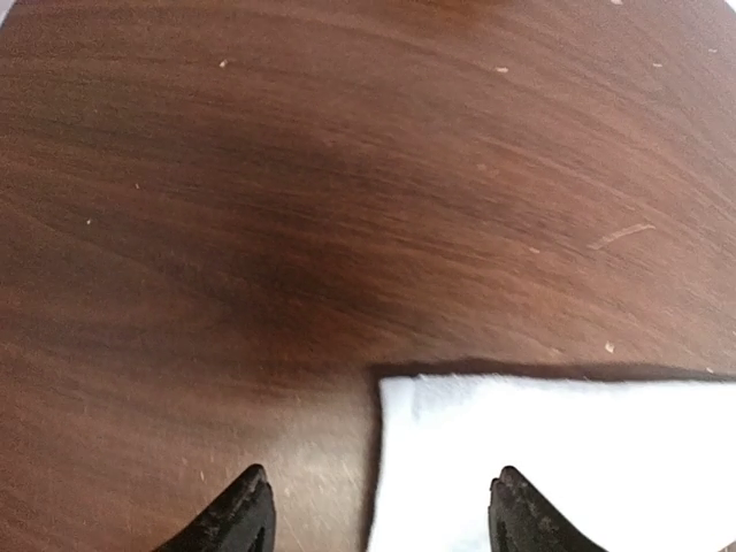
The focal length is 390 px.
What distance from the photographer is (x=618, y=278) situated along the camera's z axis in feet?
0.589

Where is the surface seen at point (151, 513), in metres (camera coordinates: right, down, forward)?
(-0.102, 0.101, 0.133)

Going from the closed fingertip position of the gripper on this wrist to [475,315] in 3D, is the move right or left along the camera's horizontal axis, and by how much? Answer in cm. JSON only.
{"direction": "right", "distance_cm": 4.1}

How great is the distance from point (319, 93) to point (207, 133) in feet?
0.159

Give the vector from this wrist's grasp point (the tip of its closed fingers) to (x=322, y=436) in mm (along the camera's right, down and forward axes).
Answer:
(-24, 8, 56)

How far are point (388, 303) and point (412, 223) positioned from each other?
33 millimetres

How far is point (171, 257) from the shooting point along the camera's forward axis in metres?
0.135

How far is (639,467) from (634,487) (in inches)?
0.55

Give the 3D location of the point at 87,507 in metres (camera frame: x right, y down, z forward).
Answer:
(-0.136, 0.103, 0.126)

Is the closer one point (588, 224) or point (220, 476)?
point (220, 476)

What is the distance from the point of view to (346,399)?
0.151m

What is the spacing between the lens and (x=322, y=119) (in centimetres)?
14.6

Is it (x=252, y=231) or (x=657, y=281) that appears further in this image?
(x=657, y=281)

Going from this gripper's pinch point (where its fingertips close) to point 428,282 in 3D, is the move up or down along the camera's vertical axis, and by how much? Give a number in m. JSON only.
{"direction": "up", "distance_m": 0.055}

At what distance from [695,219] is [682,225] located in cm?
1.9

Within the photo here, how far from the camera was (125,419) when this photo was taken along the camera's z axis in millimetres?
132

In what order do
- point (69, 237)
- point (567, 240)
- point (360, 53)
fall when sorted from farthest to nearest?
point (567, 240) > point (360, 53) > point (69, 237)

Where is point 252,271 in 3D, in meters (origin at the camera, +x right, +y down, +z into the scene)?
(-0.048, -0.006, 0.142)

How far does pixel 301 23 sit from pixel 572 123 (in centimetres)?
14.2

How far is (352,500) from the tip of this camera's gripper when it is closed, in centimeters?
7.3

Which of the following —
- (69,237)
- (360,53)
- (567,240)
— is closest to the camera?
(69,237)

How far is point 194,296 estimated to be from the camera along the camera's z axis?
138 millimetres

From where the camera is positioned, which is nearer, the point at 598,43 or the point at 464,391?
the point at 464,391

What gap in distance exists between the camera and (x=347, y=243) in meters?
0.150

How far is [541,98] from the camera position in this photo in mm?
168

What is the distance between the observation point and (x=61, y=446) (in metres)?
0.124

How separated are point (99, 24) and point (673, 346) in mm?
364
